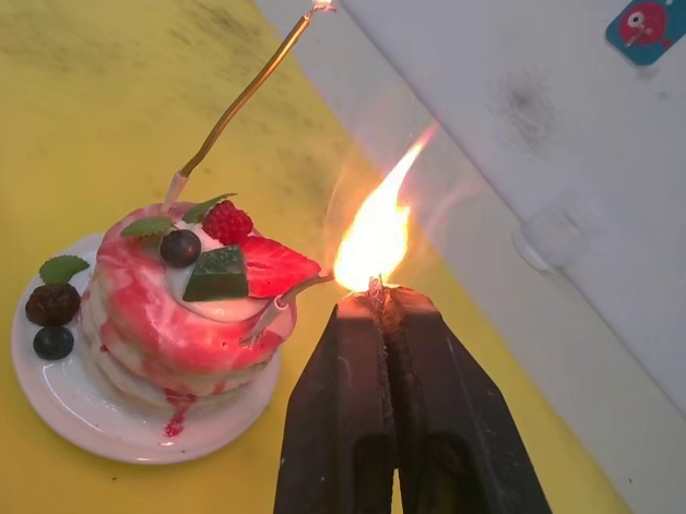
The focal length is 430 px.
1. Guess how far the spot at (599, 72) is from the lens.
Estimated at 52.1 centimetres.
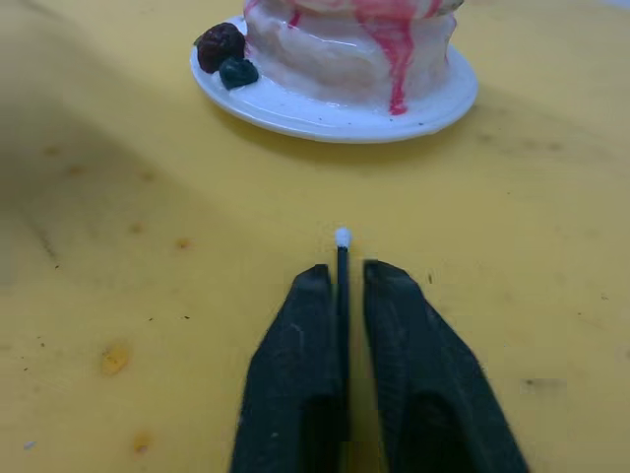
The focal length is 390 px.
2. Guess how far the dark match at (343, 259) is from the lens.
Estimated at 10.5 centimetres.
